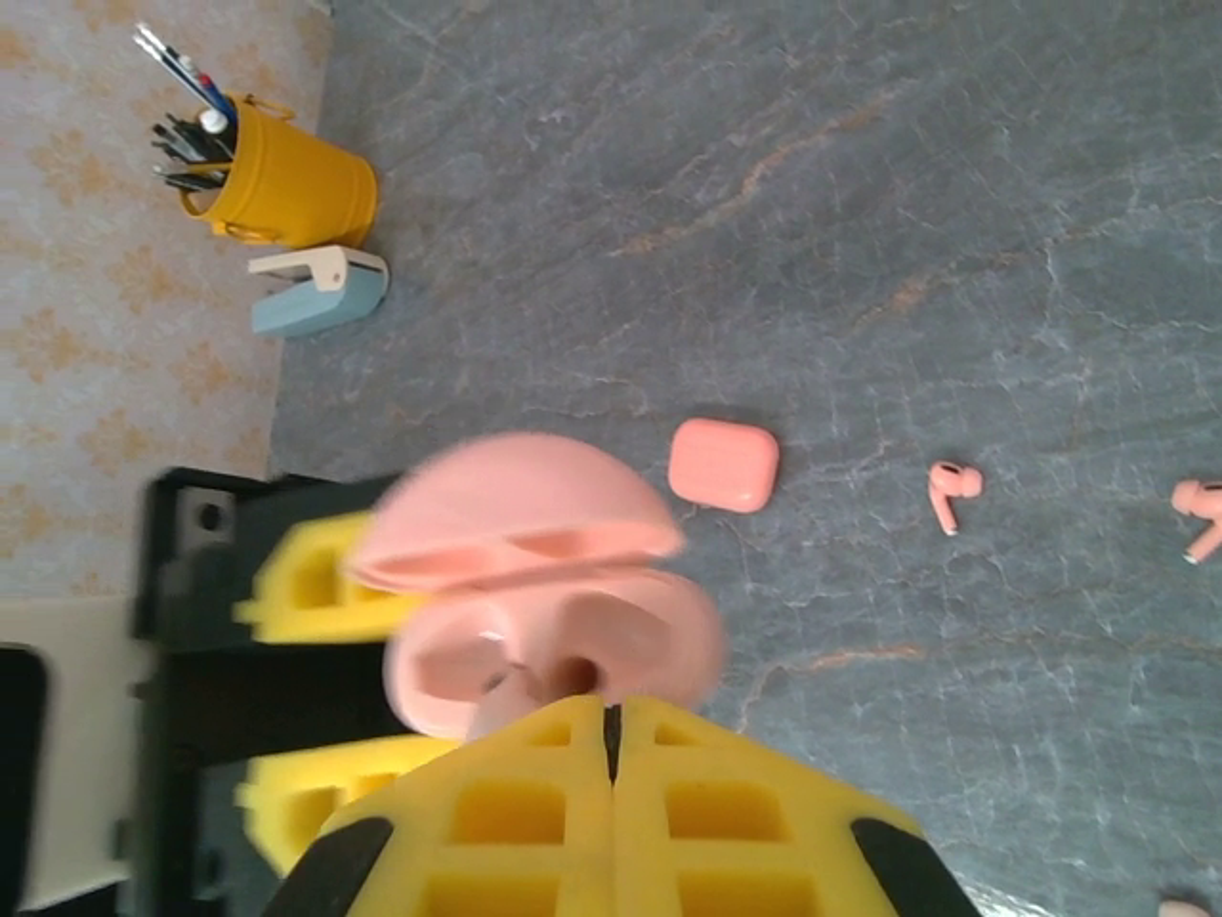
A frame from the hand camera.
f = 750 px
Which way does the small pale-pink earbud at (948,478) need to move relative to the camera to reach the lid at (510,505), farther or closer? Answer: closer
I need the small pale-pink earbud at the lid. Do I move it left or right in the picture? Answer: left
